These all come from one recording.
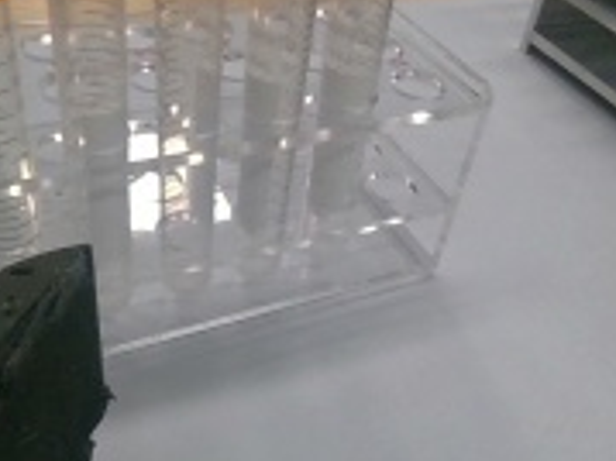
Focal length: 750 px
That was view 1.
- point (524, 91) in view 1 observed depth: 38.5 cm.
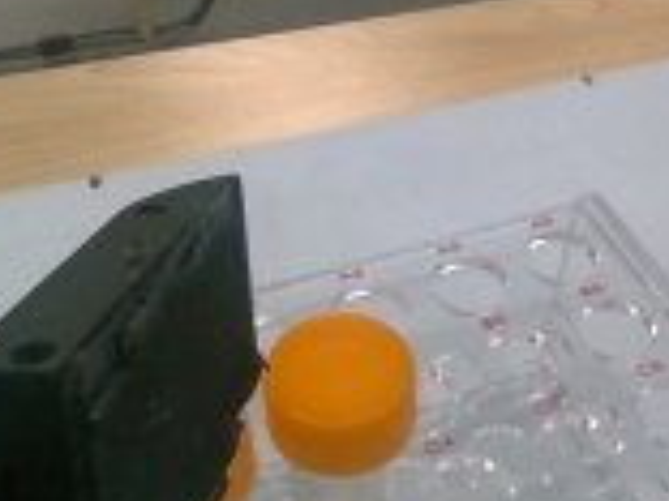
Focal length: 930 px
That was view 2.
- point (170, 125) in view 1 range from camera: 19.1 cm.
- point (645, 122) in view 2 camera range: 36.4 cm.
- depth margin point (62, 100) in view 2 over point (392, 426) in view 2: 28.4 cm.
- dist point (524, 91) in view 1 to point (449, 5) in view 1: 10.0 cm.
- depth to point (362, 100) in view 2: 41.0 cm.
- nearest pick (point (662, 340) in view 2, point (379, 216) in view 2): Point (662, 340) in view 2.
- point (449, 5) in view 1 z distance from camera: 45.8 cm.
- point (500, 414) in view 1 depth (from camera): 22.2 cm.
